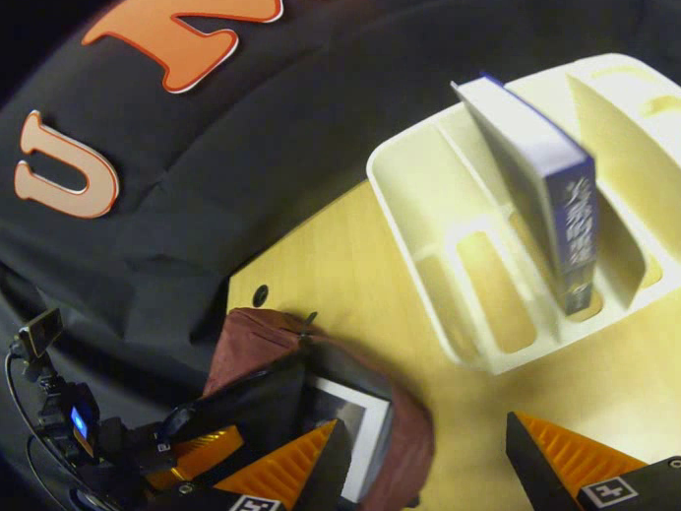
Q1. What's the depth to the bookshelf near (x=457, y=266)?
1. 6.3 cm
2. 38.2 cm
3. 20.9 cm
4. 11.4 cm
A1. 2

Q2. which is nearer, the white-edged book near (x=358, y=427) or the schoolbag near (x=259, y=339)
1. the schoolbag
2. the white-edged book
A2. 2

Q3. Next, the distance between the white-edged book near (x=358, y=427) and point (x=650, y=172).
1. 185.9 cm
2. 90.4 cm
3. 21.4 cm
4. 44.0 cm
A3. 4

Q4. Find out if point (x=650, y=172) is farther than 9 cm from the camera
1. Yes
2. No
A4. 1

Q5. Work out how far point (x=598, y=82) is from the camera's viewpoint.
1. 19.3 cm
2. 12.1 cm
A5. 1

